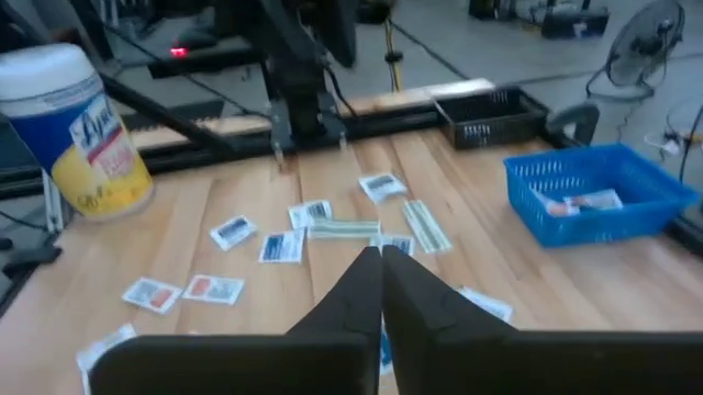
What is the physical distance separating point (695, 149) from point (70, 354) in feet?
8.864

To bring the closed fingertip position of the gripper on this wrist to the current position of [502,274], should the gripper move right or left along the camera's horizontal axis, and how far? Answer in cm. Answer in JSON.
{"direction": "right", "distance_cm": 14.6}

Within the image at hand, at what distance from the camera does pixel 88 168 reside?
1.451 ft

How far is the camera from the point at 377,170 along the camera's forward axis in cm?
53.0

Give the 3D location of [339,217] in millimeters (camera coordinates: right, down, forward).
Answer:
(-11, 23, 453)

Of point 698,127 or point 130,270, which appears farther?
point 698,127

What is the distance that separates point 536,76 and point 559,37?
110.3 centimetres

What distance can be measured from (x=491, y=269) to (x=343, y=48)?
0.868 feet

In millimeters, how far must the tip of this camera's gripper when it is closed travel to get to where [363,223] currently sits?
332

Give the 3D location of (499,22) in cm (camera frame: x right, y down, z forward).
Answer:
(184.0, -216.2, 429.8)

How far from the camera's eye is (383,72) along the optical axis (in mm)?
3312

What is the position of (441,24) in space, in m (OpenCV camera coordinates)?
(1.183, -2.235, 4.510)

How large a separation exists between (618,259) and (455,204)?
0.584 ft

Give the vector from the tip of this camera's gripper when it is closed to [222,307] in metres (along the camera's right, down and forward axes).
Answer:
(-0.139, 0.092, 0.251)

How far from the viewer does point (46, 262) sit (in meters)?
0.434

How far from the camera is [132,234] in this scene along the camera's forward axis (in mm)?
467

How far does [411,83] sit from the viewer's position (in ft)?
9.981

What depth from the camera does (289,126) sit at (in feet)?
1.994

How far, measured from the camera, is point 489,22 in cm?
434.4

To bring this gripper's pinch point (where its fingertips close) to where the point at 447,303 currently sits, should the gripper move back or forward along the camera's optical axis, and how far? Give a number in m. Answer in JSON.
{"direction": "back", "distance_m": 0.041}

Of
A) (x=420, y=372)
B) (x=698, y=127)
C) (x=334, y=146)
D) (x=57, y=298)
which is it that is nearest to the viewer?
(x=420, y=372)

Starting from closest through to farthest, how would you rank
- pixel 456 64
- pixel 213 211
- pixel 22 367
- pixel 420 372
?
pixel 420 372, pixel 22 367, pixel 213 211, pixel 456 64

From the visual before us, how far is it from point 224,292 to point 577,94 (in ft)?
9.791

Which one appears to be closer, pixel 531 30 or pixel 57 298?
pixel 57 298

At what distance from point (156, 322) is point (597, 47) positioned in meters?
4.173

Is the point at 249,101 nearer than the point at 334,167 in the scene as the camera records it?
No

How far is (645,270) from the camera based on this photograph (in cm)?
34.8
